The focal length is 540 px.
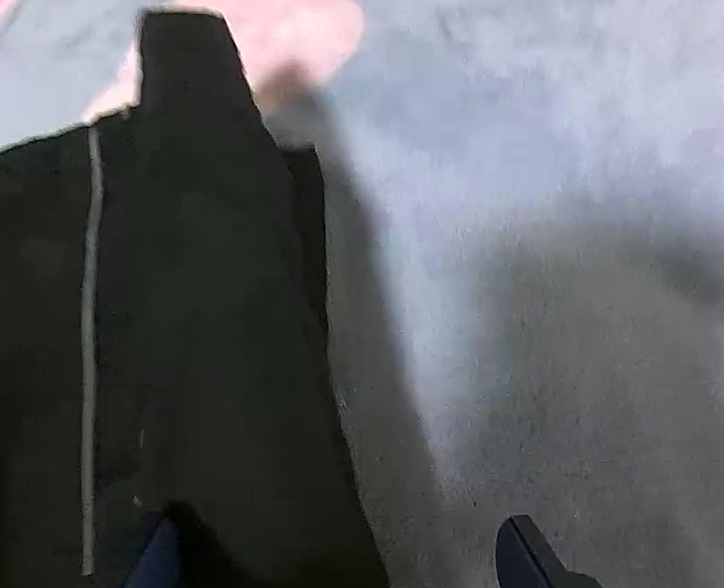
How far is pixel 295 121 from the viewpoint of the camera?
243 millimetres

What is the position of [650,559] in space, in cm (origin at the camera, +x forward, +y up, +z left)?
(14.6, -8.4, -9.9)

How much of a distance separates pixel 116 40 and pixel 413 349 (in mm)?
301

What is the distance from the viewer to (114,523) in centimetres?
12.5

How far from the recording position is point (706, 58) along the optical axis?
196 mm

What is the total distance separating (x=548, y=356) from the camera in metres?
0.180

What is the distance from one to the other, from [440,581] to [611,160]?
0.172m

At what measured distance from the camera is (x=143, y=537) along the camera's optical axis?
98 millimetres

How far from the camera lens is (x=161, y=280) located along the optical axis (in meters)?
0.149

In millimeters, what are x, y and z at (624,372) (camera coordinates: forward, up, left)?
(171, -24, -91)

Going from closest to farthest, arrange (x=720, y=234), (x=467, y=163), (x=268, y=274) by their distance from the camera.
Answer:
(x=268, y=274), (x=720, y=234), (x=467, y=163)

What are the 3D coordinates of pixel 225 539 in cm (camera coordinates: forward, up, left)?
(11.8, -5.9, 3.3)

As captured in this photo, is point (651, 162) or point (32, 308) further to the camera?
point (651, 162)

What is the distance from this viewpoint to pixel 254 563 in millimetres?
115

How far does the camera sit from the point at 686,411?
160 millimetres

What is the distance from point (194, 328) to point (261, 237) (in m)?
0.032

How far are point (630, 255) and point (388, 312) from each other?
0.094m

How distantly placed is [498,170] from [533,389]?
3.47 inches

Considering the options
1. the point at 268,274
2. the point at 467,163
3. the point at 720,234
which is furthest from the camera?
the point at 467,163

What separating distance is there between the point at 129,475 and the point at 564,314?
0.496 feet

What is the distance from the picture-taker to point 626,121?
199 millimetres

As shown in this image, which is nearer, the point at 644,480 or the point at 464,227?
the point at 644,480

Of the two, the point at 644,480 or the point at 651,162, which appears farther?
the point at 651,162
